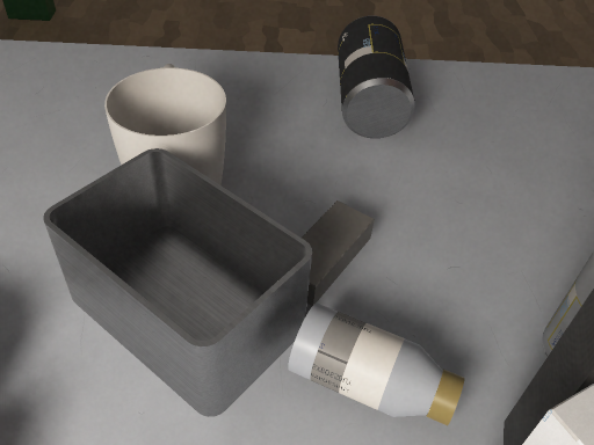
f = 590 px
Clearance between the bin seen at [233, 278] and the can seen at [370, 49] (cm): 18.2 centimetres
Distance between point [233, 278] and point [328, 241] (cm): 7.5 centimetres
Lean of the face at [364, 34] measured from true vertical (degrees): 70°
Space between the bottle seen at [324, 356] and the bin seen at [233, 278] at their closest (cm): 0.7 centimetres
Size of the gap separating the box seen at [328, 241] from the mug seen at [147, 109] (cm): 9.1 centimetres
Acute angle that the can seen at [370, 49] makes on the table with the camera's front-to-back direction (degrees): 2°
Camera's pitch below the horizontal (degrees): 46°
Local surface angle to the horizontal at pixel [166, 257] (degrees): 0°
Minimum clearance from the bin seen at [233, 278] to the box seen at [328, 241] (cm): 1.0 centimetres
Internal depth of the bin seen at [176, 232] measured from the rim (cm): 7.5 centimetres
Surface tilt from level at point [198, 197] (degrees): 90°
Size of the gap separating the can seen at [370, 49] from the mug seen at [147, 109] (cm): 11.7 centimetres
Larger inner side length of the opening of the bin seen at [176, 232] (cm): 14.0 centimetres
